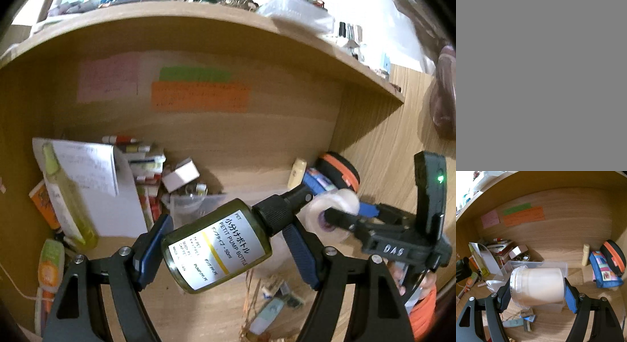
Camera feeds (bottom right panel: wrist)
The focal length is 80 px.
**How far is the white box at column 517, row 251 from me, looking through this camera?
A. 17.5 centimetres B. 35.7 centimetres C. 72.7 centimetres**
B.

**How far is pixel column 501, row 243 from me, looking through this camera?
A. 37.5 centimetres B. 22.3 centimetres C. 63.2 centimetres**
A.

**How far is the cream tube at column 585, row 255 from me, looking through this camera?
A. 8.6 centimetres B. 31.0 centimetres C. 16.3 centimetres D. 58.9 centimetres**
B.

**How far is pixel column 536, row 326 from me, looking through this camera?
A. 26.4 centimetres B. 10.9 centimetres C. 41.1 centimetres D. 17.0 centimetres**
D.

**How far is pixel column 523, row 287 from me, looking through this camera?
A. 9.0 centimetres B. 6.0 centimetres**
A.

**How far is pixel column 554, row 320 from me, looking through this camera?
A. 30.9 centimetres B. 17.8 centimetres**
B.

